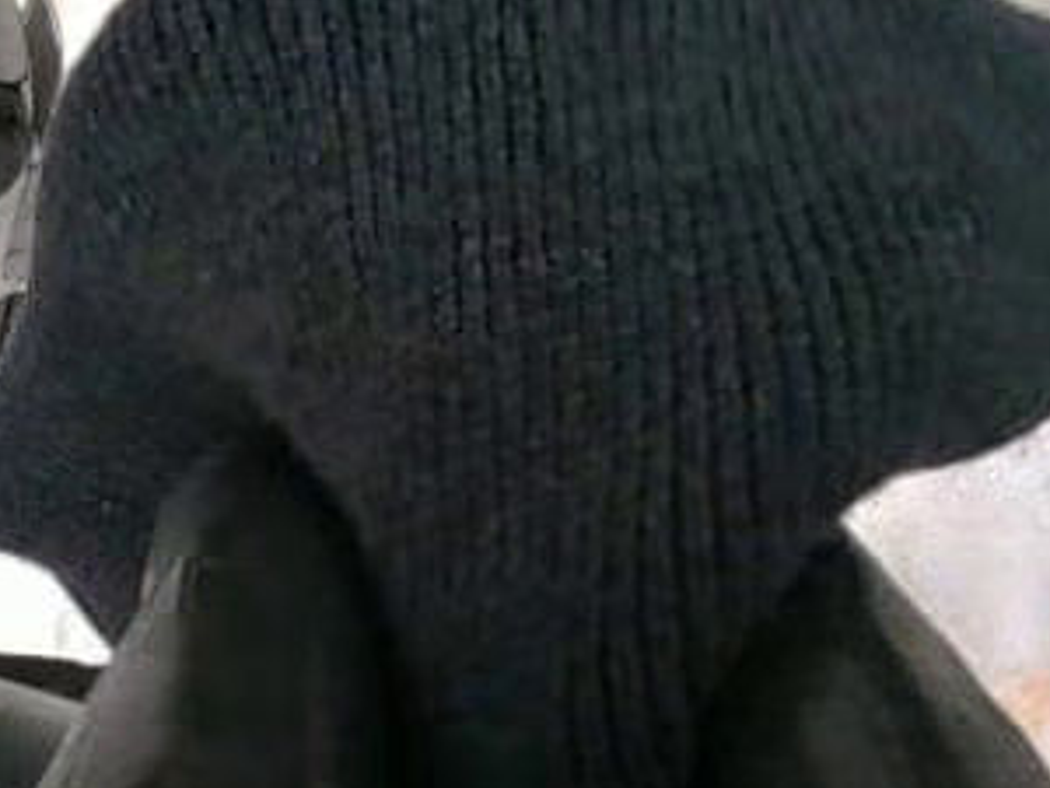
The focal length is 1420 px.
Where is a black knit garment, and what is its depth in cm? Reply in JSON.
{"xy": [621, 215], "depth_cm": 5.9}
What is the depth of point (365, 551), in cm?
6.5
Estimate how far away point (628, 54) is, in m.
0.060
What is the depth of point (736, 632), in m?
0.061
